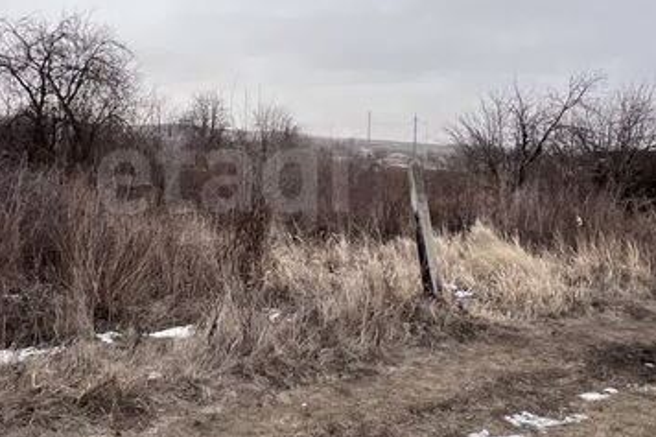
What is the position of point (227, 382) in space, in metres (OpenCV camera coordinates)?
(-0.64, 1.03, 4.24)

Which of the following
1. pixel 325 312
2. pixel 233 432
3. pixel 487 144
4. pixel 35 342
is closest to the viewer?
pixel 233 432

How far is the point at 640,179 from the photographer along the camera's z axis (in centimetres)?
1390

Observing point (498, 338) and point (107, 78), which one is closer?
point (498, 338)

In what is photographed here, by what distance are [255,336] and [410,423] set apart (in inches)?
52.0

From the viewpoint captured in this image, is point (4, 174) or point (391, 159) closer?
point (4, 174)

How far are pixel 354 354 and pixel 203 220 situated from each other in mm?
2574

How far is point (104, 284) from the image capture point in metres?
5.41

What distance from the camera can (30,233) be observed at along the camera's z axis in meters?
5.50

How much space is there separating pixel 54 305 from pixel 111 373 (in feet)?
4.28

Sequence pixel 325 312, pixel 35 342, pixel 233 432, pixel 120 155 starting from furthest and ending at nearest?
pixel 120 155 > pixel 325 312 > pixel 35 342 > pixel 233 432

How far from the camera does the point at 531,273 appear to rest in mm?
7514

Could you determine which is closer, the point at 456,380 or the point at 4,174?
the point at 456,380

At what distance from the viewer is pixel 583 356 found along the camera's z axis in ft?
18.4

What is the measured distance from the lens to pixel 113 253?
18.2 ft

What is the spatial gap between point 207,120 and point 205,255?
13.2 metres

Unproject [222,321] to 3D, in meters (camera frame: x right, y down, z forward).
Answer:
(-0.77, 0.74, 4.81)

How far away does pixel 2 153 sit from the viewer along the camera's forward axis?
8.62 metres

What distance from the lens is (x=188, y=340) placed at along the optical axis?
180 inches

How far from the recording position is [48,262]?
18.0ft

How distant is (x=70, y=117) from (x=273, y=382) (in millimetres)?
7903

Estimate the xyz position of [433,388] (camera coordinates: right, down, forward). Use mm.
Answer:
(664, 1095, 4588)

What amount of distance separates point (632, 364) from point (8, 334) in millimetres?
4622
